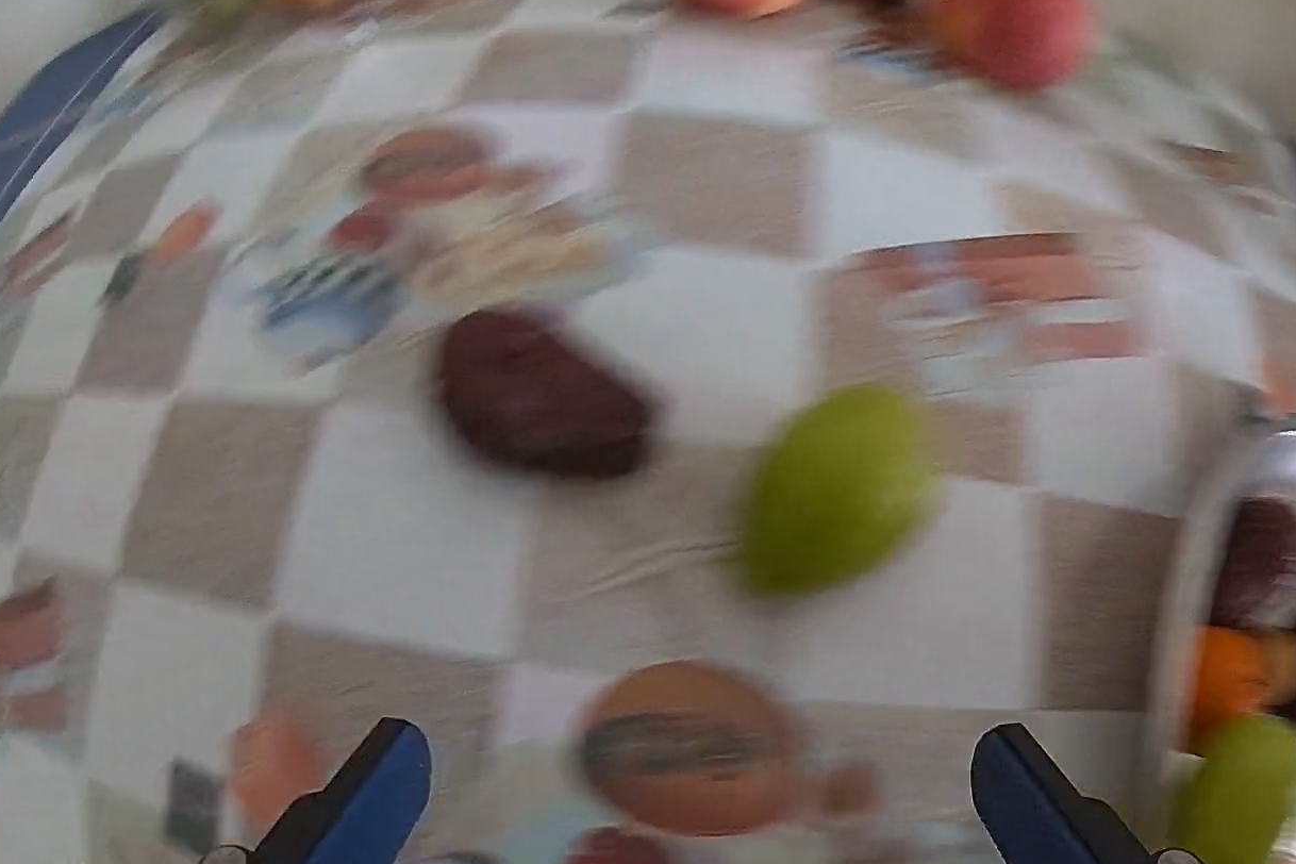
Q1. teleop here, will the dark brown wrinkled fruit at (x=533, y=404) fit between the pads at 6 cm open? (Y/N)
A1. Y

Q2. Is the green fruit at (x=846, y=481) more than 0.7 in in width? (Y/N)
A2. Y

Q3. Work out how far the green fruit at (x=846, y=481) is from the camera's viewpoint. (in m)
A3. The green fruit at (x=846, y=481) lies at roughly 0.128 m from the camera.

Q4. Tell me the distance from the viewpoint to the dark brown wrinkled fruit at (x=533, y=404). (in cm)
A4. In camera coordinates, the dark brown wrinkled fruit at (x=533, y=404) has a depth of 13.4 cm.

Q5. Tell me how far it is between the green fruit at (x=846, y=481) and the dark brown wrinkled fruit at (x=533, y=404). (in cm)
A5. As the crow flies, the green fruit at (x=846, y=481) to the dark brown wrinkled fruit at (x=533, y=404) is 6.7 cm.

